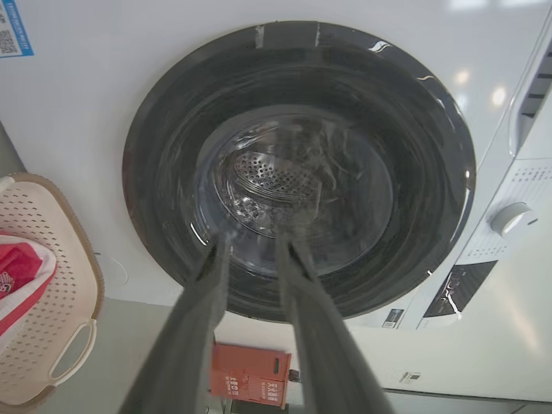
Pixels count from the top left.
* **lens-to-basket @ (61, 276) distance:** 48 cm.
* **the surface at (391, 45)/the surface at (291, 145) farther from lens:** The surface at (291, 145).
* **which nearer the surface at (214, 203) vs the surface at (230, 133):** The surface at (230, 133).
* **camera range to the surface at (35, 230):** 43 cm.
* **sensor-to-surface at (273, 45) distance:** 33 cm.
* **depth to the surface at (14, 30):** 35 cm.
